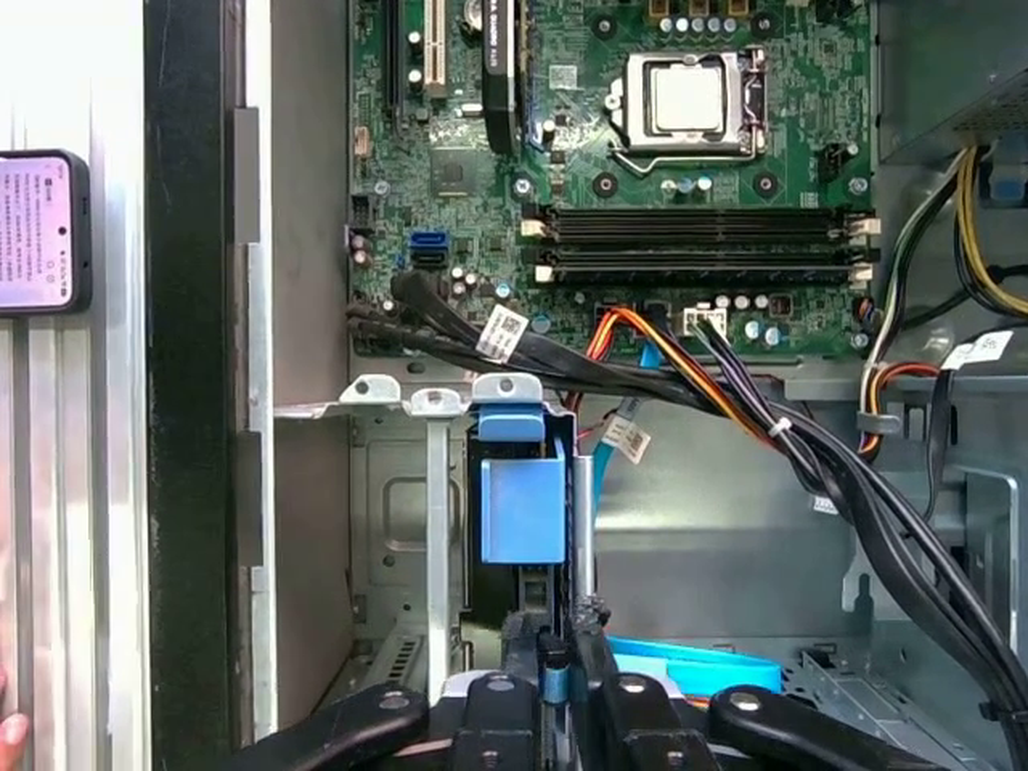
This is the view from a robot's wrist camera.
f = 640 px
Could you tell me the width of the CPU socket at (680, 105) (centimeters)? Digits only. 4.9
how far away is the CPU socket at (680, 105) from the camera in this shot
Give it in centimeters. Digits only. 29.4
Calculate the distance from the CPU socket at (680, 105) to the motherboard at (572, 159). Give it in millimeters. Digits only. 55
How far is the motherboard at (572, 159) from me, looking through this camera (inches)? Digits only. 11.8
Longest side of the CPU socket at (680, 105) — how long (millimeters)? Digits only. 74
